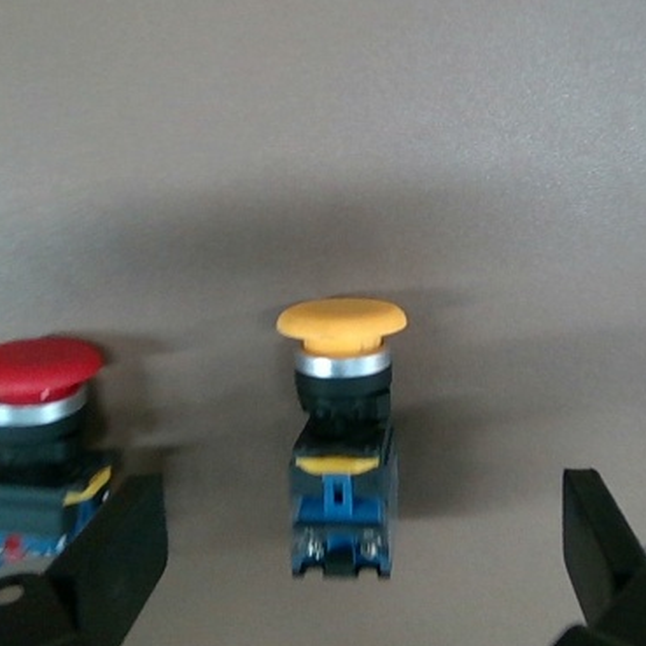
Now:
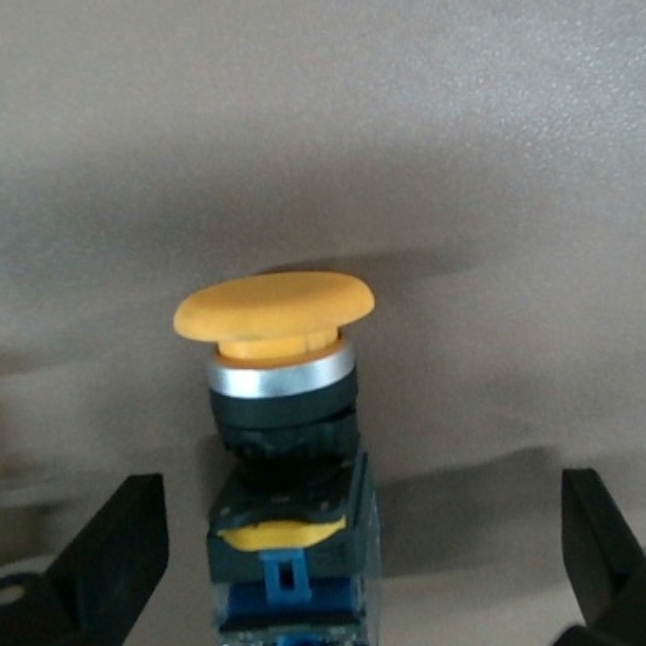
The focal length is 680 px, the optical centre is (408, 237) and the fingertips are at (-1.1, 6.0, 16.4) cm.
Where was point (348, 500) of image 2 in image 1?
[381, 449]
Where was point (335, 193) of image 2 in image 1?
[385, 244]
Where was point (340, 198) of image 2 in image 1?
[391, 241]
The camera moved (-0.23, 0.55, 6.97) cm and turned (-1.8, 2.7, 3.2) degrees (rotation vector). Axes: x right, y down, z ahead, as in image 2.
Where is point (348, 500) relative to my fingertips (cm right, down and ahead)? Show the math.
Match in image 1: (381, 449)
Lens distortion: small
Without the rotation = (381, 449) rotated by (1.8, -2.7, -3.2) degrees = (360, 428)
Shift in y = 428 - 500 = -72 px
Pixels from centre = 428 - 237 = 191 px
Depth = (focal length * move down - pixels from centre * move ahead) / shift = (680 * 0.55 - 191 * 6.97) / (-72) = (374 - 1331.27) / (-72) = -957.27 / (-72) = 13.3 cm
Right of the camera = (x - centre x) * depth / focal length = (348 - 408) * 13.3 / 680 = -1.2 cm
Down from the camera = (y - centre y) * depth / focal length = (500 - 237) * 13.3 / 680 = 5.1 cm
From the fingertips = (right, down, depth) - fingertips = (-1.2, 5.1, 13.3) - (-1.1, 6.0, 16.4) = (-0.1, -0.9, -3.1) cm
Would closing now pinch that exact spot? maybe
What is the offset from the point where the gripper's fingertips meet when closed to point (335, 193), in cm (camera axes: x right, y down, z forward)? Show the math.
Match in image 1: (385, 244)
Lens distortion: small
Without the rotation = (385, 244) rotated by (1.8, -2.7, -3.2) degrees = (353, 225)
Shift in y = 225 - 193 = 32 px
Pixels from centre = 225 - 237 = -12 px
Depth = (focal length * move down - pixels from centre * move ahead) / shift = (680 * 0.55 - (-12) * 6.97) / 32 = (374 - (-83.64)) / 32 = 457.64 / 32 = 14.3 cm
Right of the camera = (x - centre x) * depth / focal length = (335 - 408) * 14.3 / 680 = -1.5 cm
Down from the camera = (y - centre y) * depth / focal length = (193 - 237) * 14.3 / 680 = -0.9 cm
From the fingertips = (right, down, depth) - fingertips = (-1.5, -0.9, 14.3) - (-1.1, 6.0, 16.4) = (-0.4, -6.9, -2.1) cm
Would closing now pinch that exact spot? no
